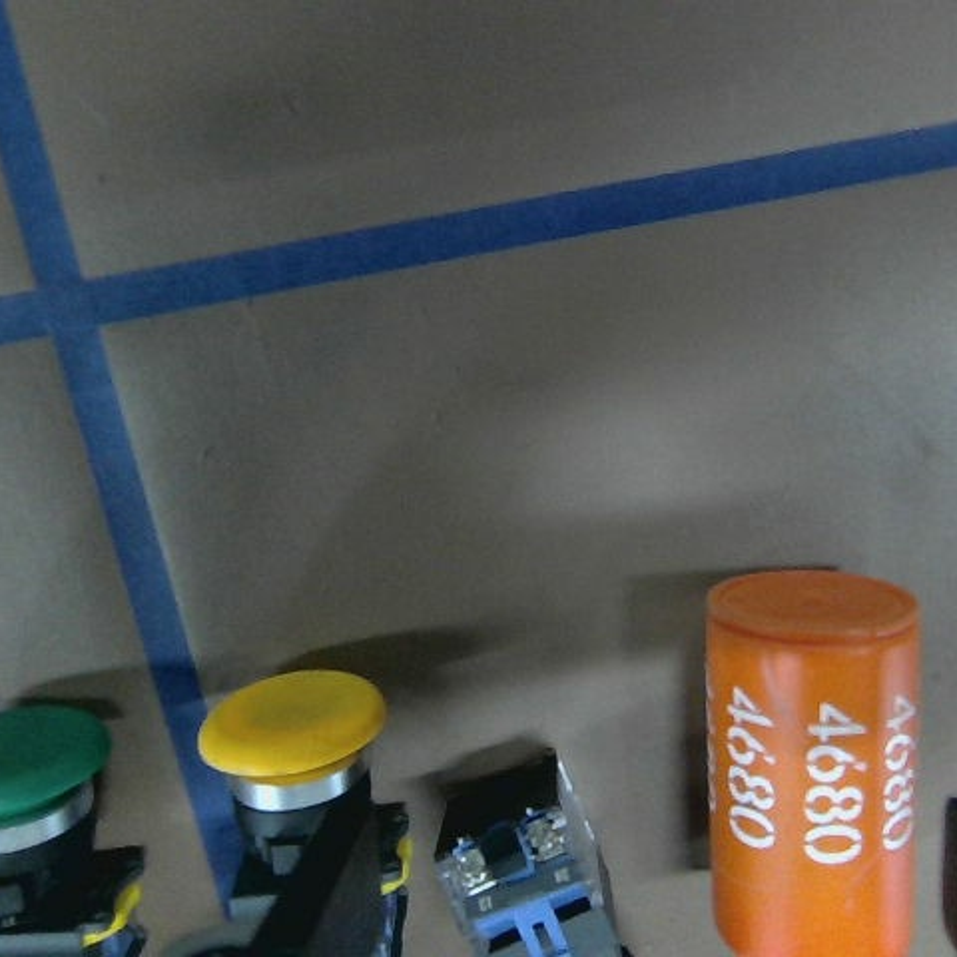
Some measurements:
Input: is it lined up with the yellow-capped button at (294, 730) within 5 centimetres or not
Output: no
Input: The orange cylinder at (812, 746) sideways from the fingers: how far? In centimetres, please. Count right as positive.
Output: +3.2
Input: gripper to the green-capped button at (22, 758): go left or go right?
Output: left
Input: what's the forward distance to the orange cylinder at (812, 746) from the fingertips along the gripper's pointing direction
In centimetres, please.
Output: 2.7
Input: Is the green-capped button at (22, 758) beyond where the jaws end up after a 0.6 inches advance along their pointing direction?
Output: yes
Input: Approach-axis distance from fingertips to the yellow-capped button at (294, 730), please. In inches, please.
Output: 1.3
